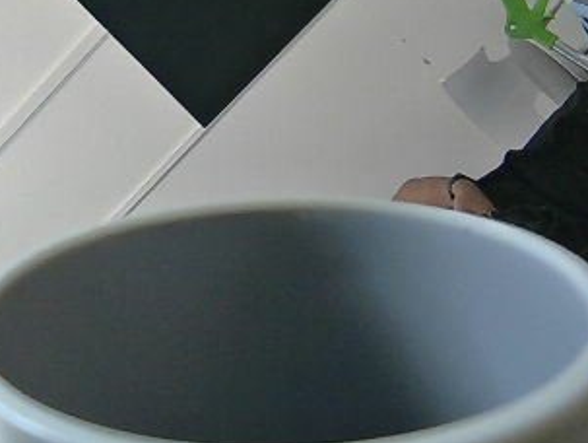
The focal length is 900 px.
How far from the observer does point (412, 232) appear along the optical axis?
0.147 meters

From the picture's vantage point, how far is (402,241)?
0.148 meters

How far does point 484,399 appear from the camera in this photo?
0.143 m

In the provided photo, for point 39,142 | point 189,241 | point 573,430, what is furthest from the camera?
point 39,142

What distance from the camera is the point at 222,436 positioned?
156 millimetres

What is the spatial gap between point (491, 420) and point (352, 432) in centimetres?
6.4

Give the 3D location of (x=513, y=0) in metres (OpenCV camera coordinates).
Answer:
(0.333, -0.336, 1.380)

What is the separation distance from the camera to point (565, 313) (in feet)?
0.419

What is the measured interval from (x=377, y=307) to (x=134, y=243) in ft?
0.136

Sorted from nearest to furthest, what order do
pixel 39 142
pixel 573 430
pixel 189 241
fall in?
pixel 573 430 → pixel 189 241 → pixel 39 142

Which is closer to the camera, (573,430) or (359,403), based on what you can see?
(573,430)

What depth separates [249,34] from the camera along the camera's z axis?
0.700m

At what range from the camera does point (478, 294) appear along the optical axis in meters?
0.142

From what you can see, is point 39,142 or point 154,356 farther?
point 39,142

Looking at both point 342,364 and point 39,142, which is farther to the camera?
point 39,142

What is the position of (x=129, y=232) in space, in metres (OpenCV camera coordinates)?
(-0.026, 0.002, 0.142)

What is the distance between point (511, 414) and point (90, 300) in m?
0.067

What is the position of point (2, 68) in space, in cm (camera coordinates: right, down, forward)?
(-85.3, -44.5, 254.3)

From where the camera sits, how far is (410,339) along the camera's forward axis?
0.495 feet

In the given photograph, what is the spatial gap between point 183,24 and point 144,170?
2059 mm

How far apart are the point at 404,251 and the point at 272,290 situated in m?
0.023

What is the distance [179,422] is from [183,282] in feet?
0.078

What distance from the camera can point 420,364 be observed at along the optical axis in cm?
15.1
